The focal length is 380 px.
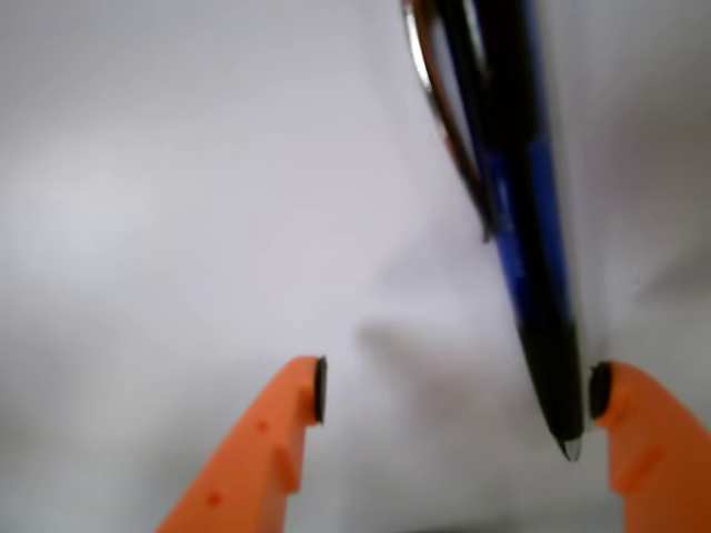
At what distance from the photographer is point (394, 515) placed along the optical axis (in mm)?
142

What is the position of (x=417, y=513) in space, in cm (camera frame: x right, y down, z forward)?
(1.8, 8.9, 14.1)

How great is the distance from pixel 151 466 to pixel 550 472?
0.14 m

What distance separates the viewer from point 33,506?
14.8 cm

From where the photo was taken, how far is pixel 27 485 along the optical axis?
0.14 m

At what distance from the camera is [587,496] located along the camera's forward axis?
0.436 feet

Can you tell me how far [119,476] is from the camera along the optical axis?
0.14m

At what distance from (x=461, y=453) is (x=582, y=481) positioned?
4.3 centimetres

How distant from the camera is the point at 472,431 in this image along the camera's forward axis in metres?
0.12

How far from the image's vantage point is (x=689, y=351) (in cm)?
10.4

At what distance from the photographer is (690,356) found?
0.344ft

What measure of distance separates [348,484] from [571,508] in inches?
3.18

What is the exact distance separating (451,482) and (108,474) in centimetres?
12.3

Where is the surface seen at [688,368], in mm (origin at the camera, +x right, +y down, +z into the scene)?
(91, 27, 107)

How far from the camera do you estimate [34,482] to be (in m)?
0.14

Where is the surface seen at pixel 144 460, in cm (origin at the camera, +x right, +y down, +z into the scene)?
(-7.8, 6.5, 13.2)
